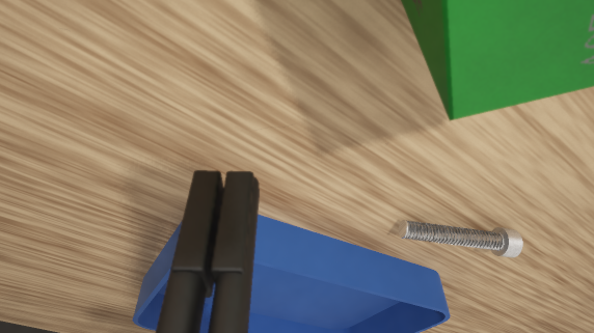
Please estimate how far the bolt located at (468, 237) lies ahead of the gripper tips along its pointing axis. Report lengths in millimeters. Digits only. 58
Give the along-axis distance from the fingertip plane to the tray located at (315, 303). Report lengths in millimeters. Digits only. 67
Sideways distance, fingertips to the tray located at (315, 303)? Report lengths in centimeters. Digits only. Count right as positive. 4.1
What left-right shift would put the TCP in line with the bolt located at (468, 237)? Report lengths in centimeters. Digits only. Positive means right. 13.2
